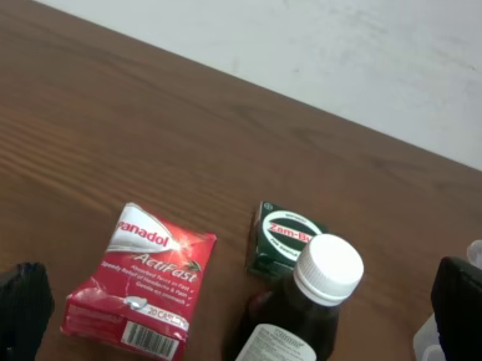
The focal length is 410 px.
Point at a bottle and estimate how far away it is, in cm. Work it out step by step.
Pixel: (285, 331)
Edge pixels: (267, 291), (336, 327)
Apparent span = √((336 - 267)² + (327 - 291)²) = 78 px
Actual span ≈ 4.0 cm
Distance = focal length · actual span / apparent span = 410 · 4.0 / 78 = 21.0 cm
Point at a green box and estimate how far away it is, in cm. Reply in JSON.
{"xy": [283, 229], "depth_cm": 33.5}
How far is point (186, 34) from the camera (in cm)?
61.6
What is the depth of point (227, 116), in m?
0.517
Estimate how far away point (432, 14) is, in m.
0.544
